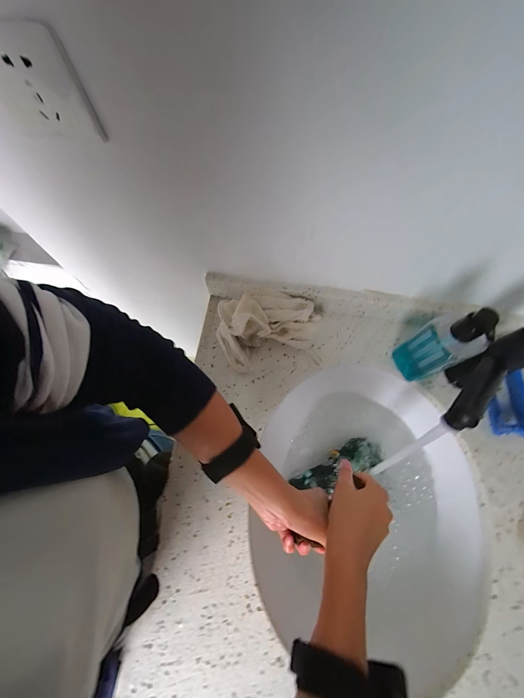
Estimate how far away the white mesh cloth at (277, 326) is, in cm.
44.0
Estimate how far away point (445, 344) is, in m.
0.340
